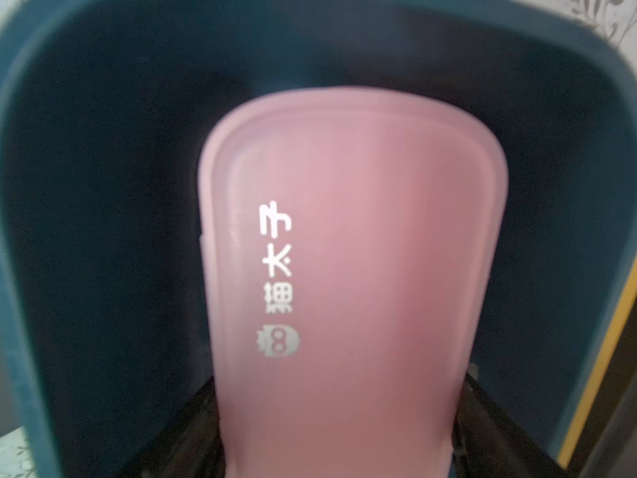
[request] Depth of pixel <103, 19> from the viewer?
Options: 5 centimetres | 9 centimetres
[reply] 5 centimetres
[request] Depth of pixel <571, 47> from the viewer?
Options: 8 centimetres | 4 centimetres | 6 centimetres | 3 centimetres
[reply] 6 centimetres
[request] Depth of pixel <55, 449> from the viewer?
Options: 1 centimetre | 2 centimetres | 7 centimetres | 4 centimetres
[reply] 7 centimetres
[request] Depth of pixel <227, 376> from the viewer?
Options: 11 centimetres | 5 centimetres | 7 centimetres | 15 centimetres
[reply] 7 centimetres
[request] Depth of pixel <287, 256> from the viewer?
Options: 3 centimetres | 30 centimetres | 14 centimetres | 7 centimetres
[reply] 7 centimetres
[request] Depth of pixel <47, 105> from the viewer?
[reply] 5 centimetres.
